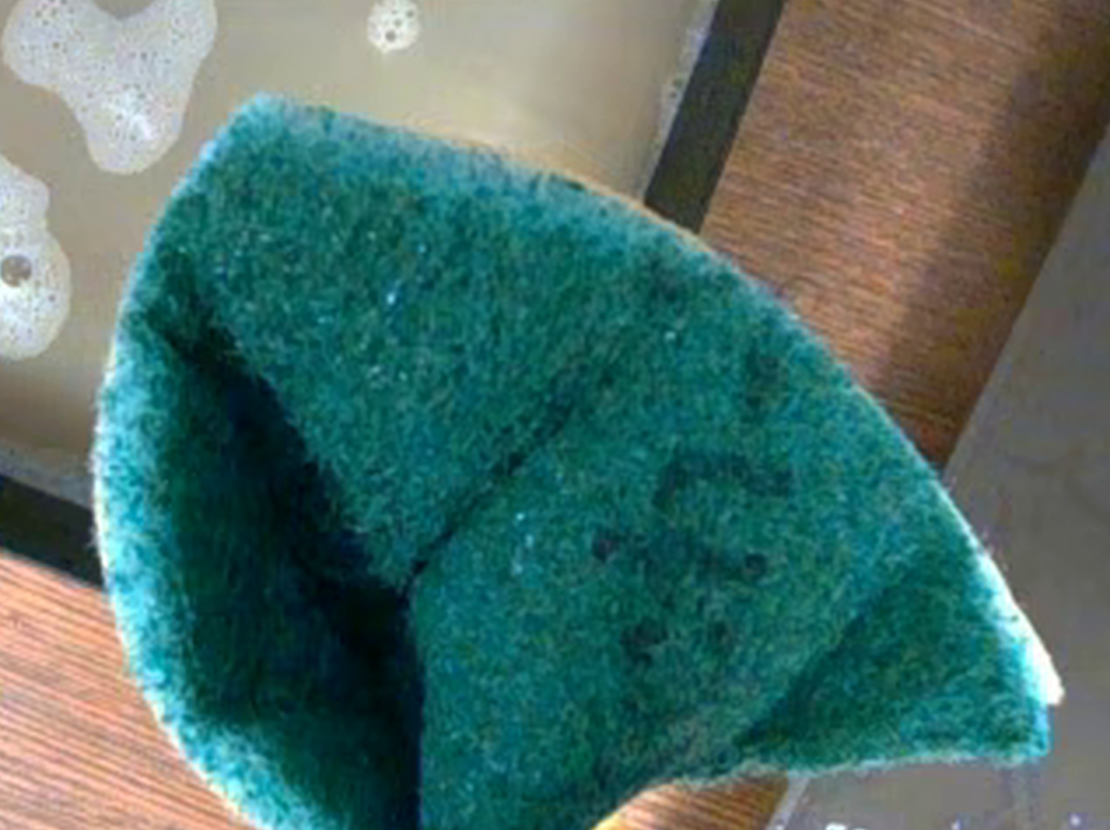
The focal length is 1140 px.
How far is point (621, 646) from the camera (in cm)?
7.7
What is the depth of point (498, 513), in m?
0.081
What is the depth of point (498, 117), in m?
0.230
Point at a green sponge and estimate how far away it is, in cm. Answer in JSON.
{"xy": [540, 555], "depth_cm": 7.9}
